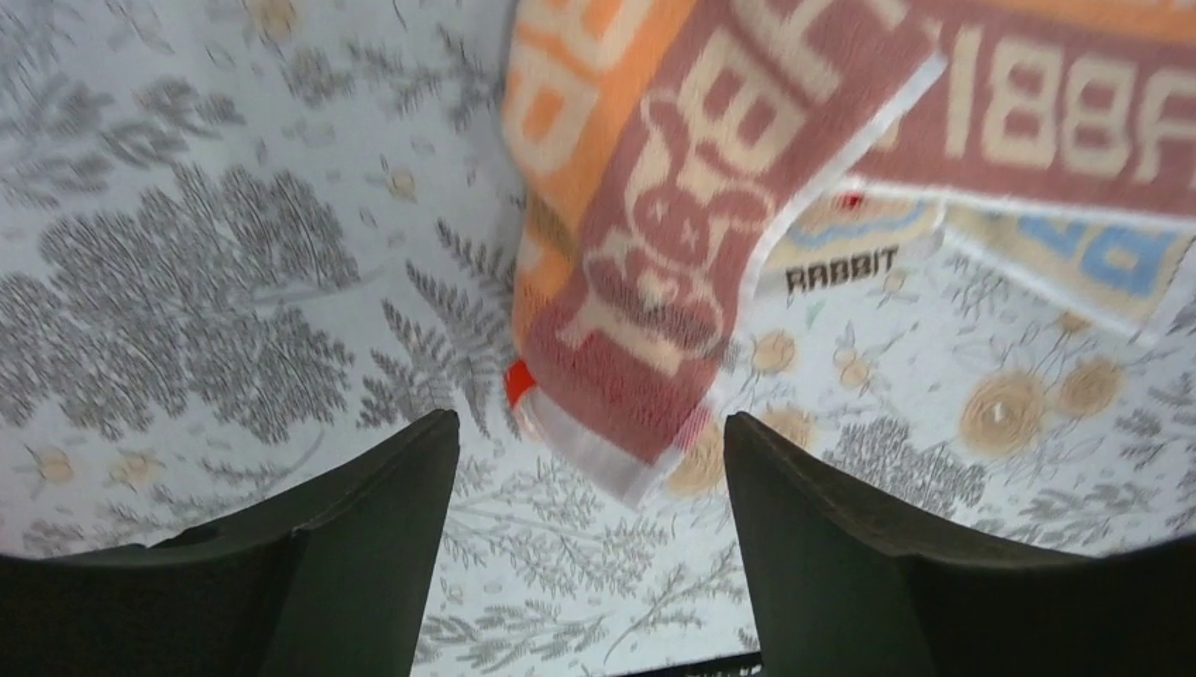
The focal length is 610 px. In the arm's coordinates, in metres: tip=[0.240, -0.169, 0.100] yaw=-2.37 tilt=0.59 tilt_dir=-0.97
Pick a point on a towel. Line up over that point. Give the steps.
Towel: pixel (696, 109)
Going straight down, the gripper lands at: (573, 353)
Error right in the picture ≈ 0.043 m
Error up in the picture ≈ 0.080 m
Picture right, in the arm's axes = (cos(yaw), sin(yaw)) = (cos(-2.37), sin(-2.37)) = (-0.717, -0.697)
Picture up, in the arm's axes = (-sin(yaw), cos(yaw)) = (0.697, -0.717)
Move = error right × picture right + error up × picture up = 0.043 × (-0.717, -0.697) + 0.080 × (0.697, -0.717) = (0.025, -0.087) m
New position = tip + move = (0.240, -0.169) + (0.025, -0.087) = (0.265, -0.256) m
Distance to move = √(0.025² + (-0.087)²) = 0.091 m
Lined up to begin with (within 0.02 m)? 0.091 ≥ 0.02, so no
